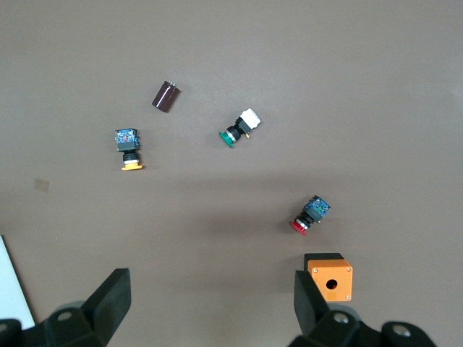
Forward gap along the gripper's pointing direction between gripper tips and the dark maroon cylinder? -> 37.6 centimeters
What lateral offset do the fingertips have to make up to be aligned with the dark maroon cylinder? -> 10.6 centimeters to the left
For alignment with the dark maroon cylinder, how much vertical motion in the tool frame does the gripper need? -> 16.8 centimeters up
